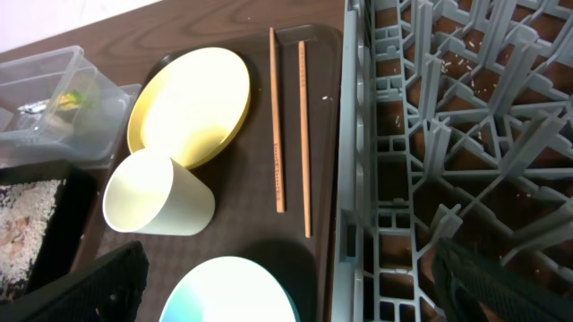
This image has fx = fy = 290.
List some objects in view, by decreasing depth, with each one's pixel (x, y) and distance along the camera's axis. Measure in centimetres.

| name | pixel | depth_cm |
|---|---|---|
| yellow plate | [197, 104] | 39.0 |
| clear plastic container | [56, 104] | 33.8 |
| wooden chopstick | [303, 110] | 31.8 |
| wooden chopstick | [277, 135] | 31.4 |
| brown serving tray | [246, 223] | 29.2 |
| white cup | [149, 192] | 27.5 |
| gray plastic dish rack | [455, 123] | 25.1 |
| light blue bowl | [220, 289] | 24.7 |

